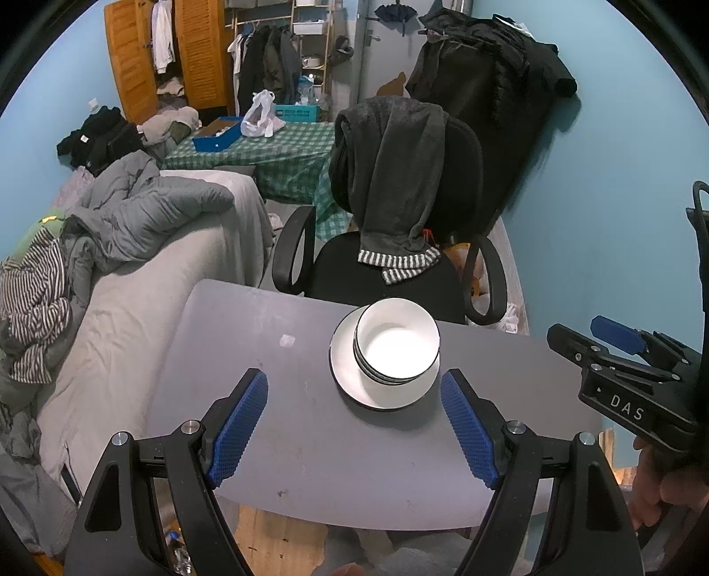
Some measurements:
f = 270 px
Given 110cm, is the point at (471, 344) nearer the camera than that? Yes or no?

Yes

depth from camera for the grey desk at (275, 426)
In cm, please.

35.9

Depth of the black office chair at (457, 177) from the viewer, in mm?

639

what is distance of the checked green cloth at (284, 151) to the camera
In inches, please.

48.3

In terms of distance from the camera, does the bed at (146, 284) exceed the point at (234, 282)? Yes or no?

No

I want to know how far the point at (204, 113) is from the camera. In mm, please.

1517

